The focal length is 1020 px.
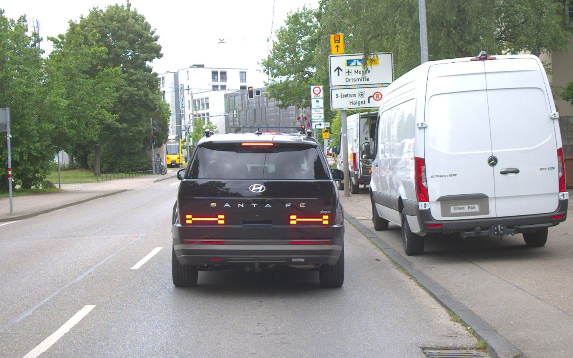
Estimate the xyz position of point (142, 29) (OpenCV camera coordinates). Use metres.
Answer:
(-9.46, -9.67, 68.04)

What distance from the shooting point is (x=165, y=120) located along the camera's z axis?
77422 mm

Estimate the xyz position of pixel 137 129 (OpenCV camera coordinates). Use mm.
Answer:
(-9806, -3025, 68278)

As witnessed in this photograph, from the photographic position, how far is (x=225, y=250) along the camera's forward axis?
10.3 metres

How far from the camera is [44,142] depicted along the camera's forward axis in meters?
41.5

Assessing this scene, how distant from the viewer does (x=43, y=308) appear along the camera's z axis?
10.2 metres

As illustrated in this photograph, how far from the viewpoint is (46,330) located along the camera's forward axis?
876 cm

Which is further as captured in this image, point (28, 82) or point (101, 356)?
point (28, 82)

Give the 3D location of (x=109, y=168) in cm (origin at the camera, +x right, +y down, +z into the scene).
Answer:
(-1203, -48, 7034)

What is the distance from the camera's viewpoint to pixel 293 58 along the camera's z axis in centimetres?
7334

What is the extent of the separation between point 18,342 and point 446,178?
6367 millimetres

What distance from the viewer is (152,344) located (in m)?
8.29

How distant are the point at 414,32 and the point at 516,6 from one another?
285cm

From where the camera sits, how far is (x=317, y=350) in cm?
803

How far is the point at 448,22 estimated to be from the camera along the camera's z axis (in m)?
28.2

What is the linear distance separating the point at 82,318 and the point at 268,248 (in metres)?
2.04

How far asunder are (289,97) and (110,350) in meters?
66.5

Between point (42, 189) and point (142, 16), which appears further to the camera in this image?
point (142, 16)

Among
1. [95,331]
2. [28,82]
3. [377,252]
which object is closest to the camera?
[95,331]

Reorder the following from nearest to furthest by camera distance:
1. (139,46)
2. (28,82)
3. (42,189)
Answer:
(28,82)
(42,189)
(139,46)

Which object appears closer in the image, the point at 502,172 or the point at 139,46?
the point at 502,172

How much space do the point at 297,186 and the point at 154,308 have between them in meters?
1.85

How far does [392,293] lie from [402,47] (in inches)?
934
